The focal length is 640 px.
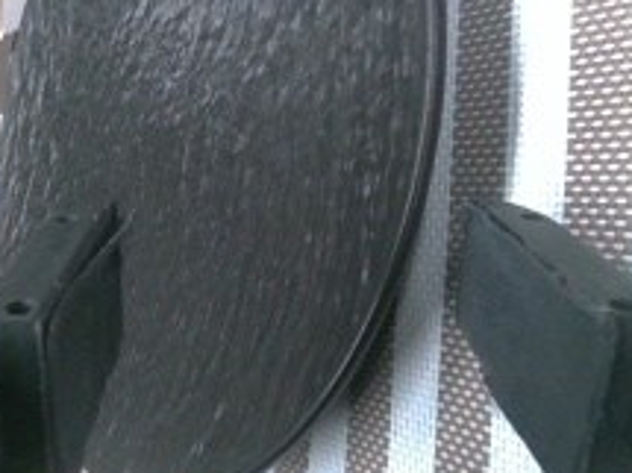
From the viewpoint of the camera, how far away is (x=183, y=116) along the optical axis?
18.9 centimetres

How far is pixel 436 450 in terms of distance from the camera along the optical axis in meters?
0.133

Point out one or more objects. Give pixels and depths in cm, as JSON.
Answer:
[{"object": "plate", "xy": [221, 121], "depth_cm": 17.7}]

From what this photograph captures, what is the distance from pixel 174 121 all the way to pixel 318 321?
0.089 metres

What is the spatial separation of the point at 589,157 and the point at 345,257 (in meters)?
0.047

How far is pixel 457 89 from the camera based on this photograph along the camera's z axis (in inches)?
5.26

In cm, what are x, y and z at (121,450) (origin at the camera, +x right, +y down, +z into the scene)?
(-5.5, 6.1, 17.7)

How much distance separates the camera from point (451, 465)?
0.130 meters

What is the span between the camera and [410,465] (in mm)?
137

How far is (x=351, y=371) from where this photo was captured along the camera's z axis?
0.124 metres

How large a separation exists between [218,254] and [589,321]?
0.113 m

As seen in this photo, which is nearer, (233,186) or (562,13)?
(562,13)

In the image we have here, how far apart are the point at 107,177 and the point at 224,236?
0.068 meters

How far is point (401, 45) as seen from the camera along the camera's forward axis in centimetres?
12.1

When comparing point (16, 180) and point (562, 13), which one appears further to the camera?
point (16, 180)

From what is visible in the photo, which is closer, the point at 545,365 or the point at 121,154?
the point at 545,365

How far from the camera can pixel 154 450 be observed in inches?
6.58

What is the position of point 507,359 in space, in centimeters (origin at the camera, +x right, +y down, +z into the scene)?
(2.6, 1.7, 9.2)
